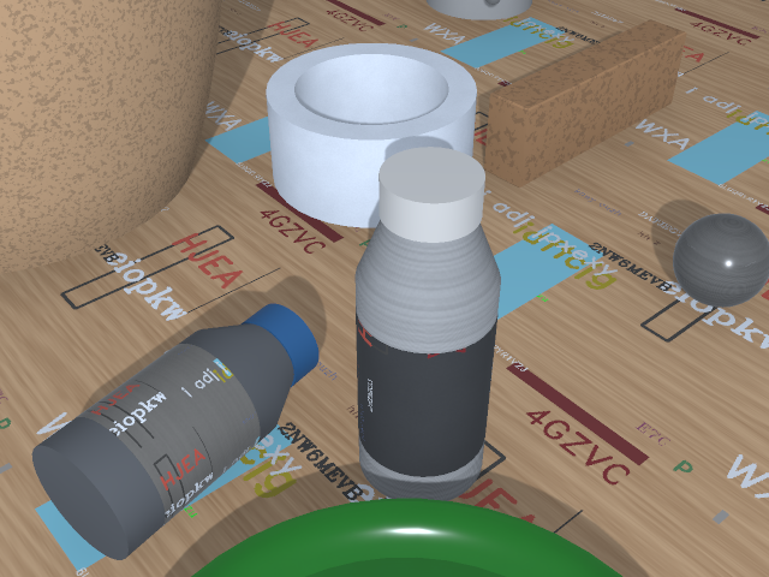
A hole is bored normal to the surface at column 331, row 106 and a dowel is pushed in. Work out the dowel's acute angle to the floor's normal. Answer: 90°
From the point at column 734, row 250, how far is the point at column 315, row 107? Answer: 0.226 metres
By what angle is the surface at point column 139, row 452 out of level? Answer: 37°
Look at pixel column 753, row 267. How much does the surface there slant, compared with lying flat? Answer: 64°
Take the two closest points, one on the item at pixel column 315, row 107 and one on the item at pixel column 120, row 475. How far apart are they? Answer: 0.101 metres
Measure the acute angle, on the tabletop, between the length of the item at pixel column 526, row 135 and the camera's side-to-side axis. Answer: 43°
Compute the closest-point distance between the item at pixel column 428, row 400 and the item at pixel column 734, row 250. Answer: 0.116 metres
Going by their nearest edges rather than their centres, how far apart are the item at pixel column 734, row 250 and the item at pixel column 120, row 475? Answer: 0.158 metres
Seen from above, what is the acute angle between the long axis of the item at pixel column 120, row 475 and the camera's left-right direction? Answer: 53°
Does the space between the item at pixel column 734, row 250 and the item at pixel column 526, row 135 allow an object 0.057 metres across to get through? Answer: Yes
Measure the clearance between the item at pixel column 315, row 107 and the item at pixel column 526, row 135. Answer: 0.007 metres
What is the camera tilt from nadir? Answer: 51°
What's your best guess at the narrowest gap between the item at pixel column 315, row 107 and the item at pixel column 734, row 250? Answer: 0.110 metres
